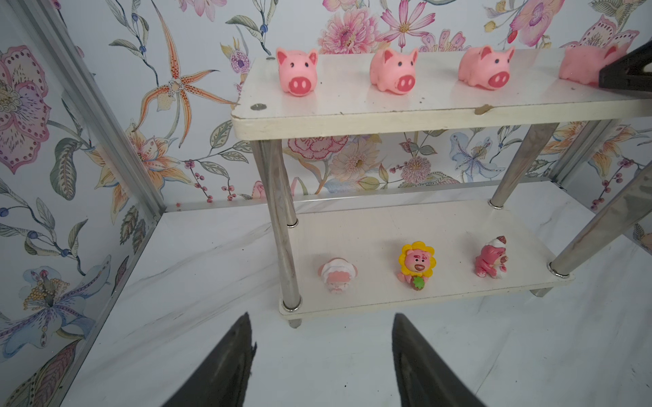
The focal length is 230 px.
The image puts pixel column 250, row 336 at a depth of 9 cm.
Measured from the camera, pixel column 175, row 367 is 35 cm away.
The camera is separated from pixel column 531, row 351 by 36 cm.
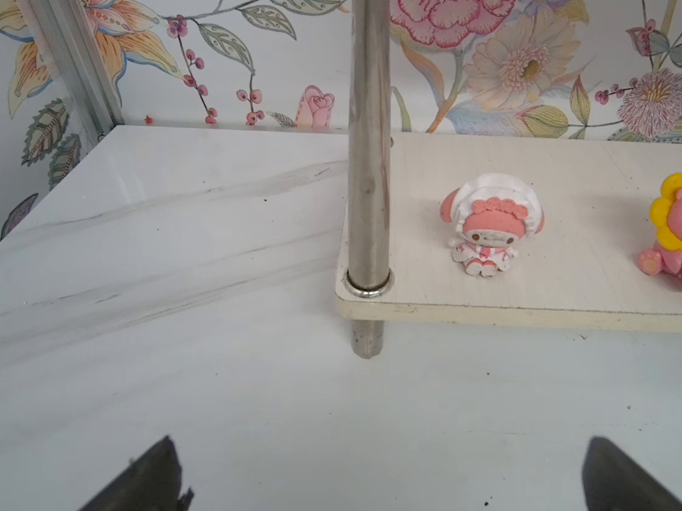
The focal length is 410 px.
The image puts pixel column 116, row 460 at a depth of 26 cm.
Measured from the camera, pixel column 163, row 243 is 39 cm away.
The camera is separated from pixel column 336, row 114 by 55 cm.
